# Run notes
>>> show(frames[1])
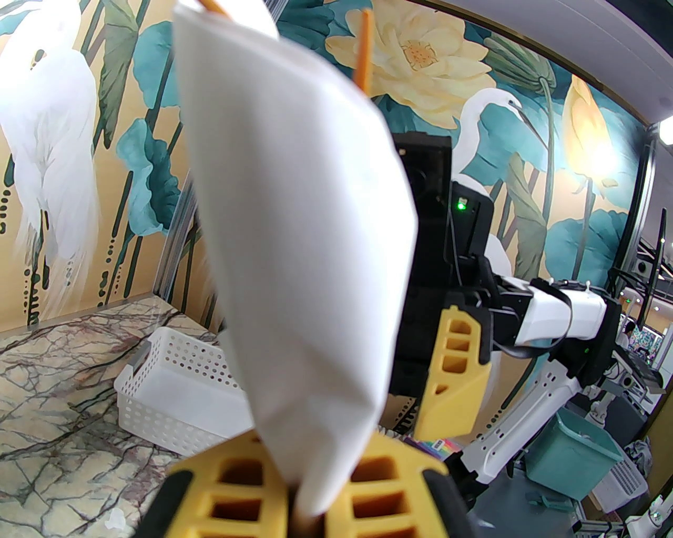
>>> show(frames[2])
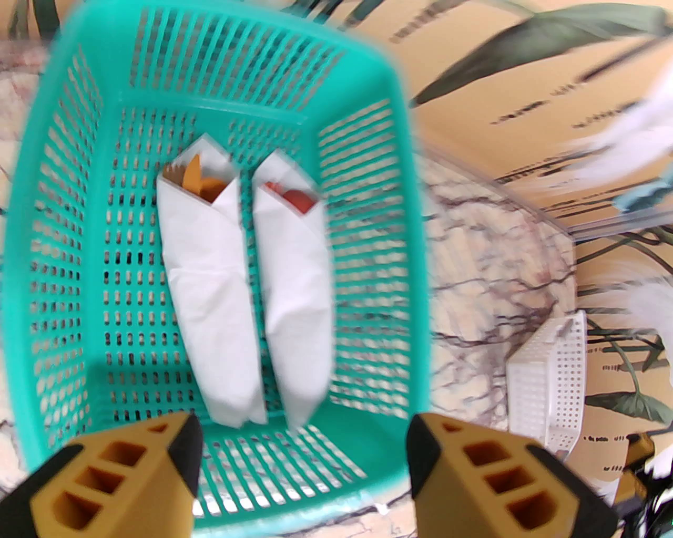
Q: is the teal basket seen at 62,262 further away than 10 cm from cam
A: Yep.
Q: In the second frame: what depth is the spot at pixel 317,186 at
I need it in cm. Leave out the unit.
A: 31.8
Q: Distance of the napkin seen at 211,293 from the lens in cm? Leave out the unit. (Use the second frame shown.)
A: 24.1
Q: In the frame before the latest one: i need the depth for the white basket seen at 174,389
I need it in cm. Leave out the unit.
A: 54.4
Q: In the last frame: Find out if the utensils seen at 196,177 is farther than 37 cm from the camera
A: Nope.
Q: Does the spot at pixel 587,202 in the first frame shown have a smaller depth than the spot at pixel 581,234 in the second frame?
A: Yep.
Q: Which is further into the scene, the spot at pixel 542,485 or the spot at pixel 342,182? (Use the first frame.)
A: spot at pixel 542,485
